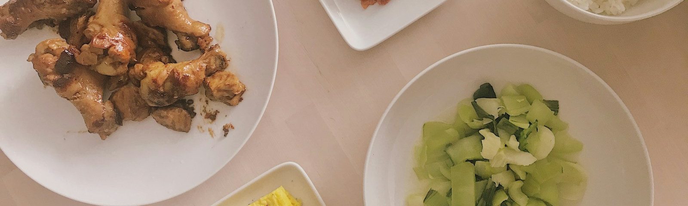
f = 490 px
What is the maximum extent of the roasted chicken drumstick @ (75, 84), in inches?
Probably 3.5in.
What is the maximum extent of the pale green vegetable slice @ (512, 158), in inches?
Probably 1.3in.
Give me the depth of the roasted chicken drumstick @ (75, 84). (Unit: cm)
Roughly 38.3cm from the viewpoint.
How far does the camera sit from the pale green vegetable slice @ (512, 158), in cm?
About 37.4cm from the camera.
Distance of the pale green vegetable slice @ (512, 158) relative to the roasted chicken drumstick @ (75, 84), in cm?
Somewhere around 34.2cm.
